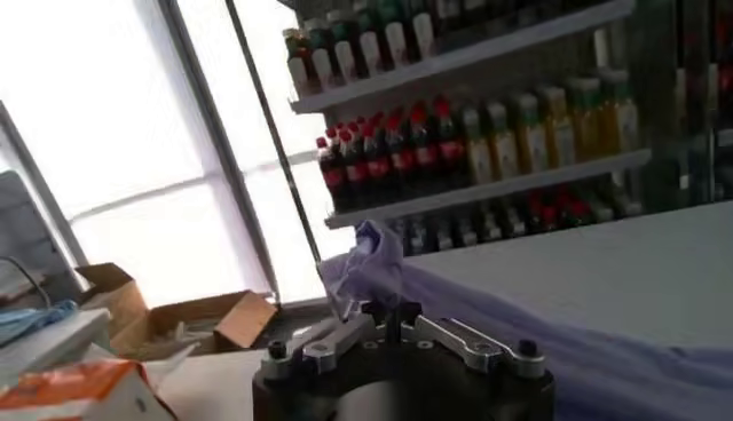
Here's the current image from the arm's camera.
**For this image, determine the depth of the surface at [302, 78]. (Unit: m) Number only.**
1.09

**Distance from camera: which is greater, the surface at [550, 78] or the surface at [29, 147]?**
surface at [29, 147]

**What distance separates the surface at [259, 153] from the surface at [550, 78]? (Unit: m) Number only.**
1.33

**I'd like to know which is nearer the camera: the surface at [254, 33] or the surface at [545, 252].**
surface at [545, 252]

**Between the surface at [254, 33] and the surface at [29, 147], how far is it? (Unit: m) Number only.**
1.60

**Estimate, in the real 3D scene, the distance from the surface at [302, 78] to the surface at [545, 252]. (Unit: m) Number only.**
0.86

**How far into the scene is the surface at [222, 127], counting from the camera? (Unit: m) Number only.**
1.87

**Is the surface at [259, 153] more than 5m from where the picture was taken? Answer yes or no.**
no

